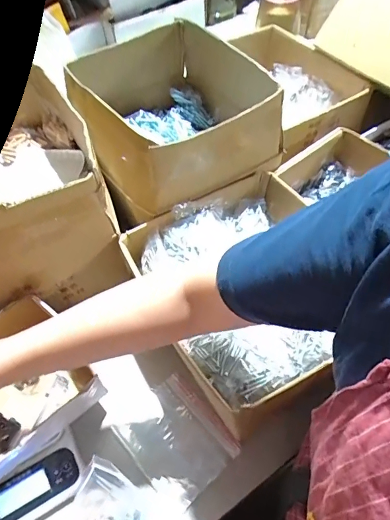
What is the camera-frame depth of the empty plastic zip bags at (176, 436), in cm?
52.9
